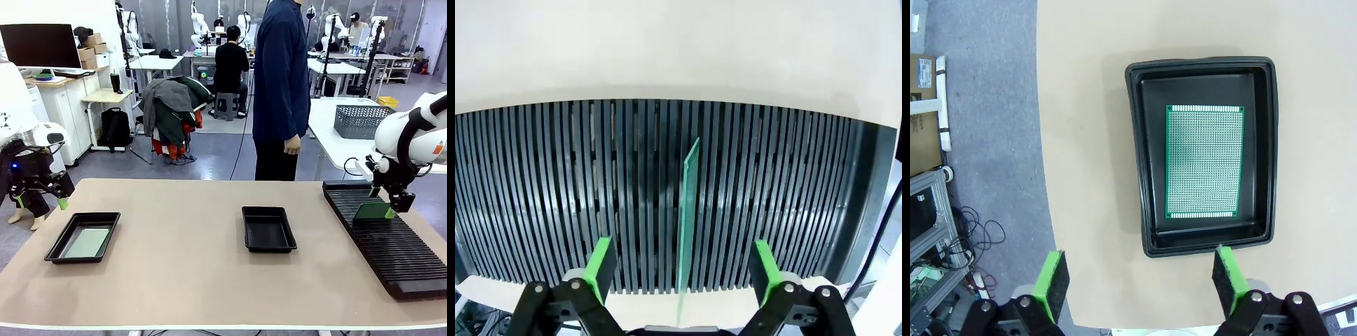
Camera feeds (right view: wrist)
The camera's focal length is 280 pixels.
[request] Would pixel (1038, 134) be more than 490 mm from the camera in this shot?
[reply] Yes.
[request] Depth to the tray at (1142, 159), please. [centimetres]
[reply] About 25.1 cm.
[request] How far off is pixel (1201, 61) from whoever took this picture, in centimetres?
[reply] About 22.5 cm.
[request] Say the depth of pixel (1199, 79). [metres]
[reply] About 0.254 m.
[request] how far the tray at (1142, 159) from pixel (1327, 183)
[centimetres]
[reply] About 22.7 cm.
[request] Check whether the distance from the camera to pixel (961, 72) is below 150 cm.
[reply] Yes.
